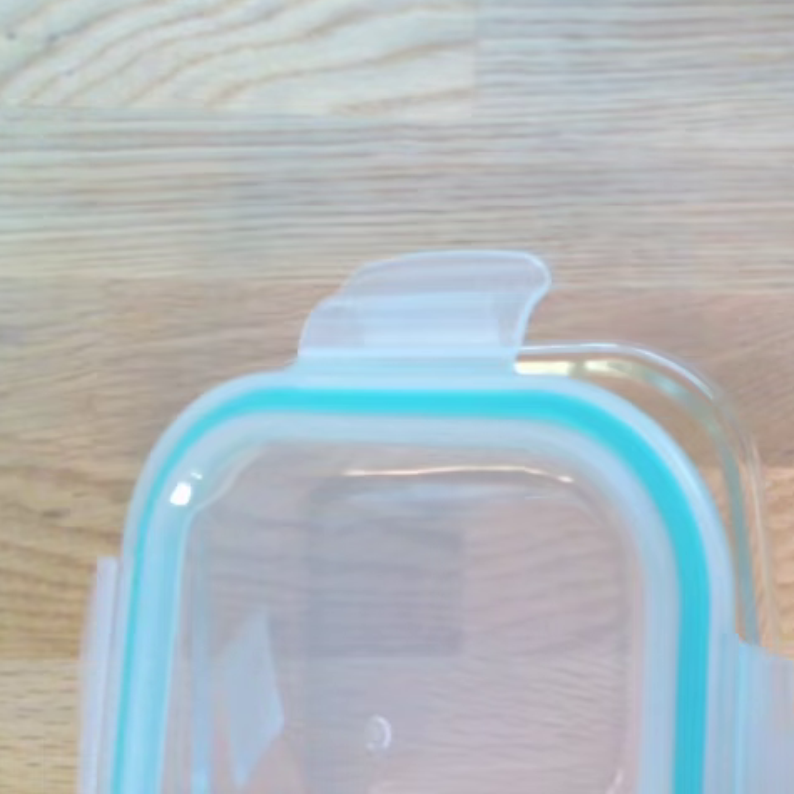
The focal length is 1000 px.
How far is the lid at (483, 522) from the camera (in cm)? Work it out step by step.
Actual size ≈ 16.9 cm
Endpoints: (129, 522), (759, 522)
Size in pixels = 759 − 129 = 630 px
Depth = focal length × actual size / size in pixels = 1000 × 16.9 / 630 = 26.8 cm
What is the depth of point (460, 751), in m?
0.259
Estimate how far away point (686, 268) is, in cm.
29.2
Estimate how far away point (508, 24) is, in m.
0.304
